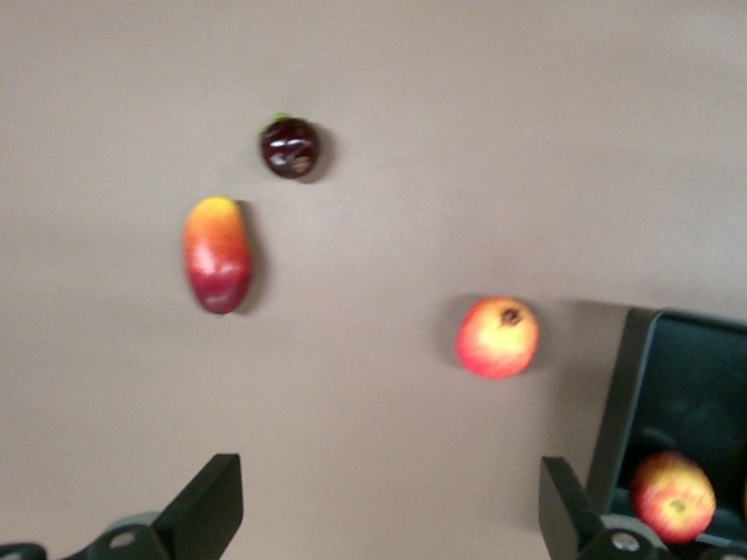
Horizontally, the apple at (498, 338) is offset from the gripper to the right.
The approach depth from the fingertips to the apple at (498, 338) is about 0.285 meters.
